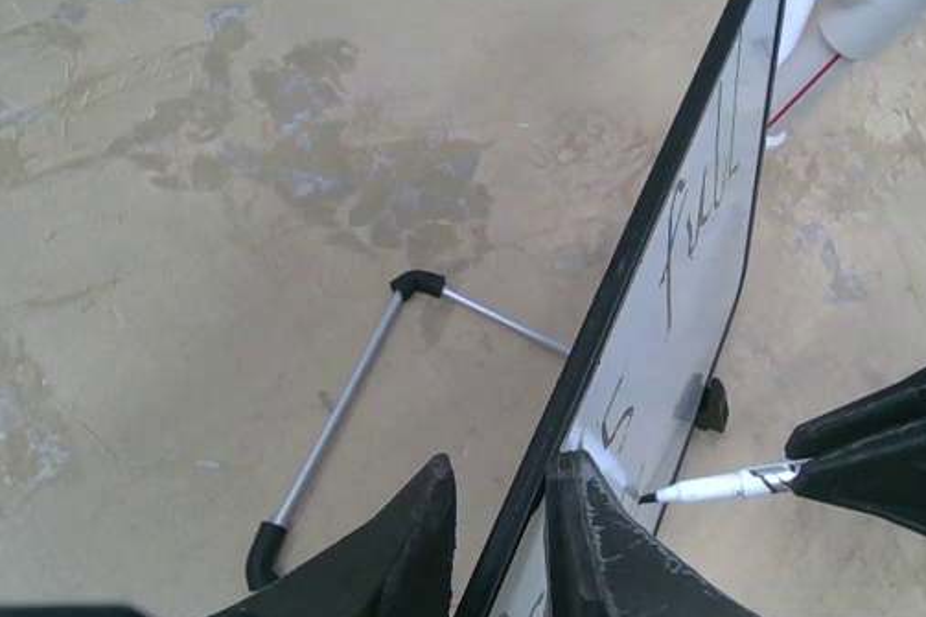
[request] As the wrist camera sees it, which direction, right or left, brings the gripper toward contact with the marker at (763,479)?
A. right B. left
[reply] A. right
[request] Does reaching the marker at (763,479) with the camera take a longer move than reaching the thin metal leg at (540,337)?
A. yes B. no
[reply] B. no
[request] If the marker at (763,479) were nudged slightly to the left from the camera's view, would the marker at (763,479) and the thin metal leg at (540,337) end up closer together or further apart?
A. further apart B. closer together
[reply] B. closer together
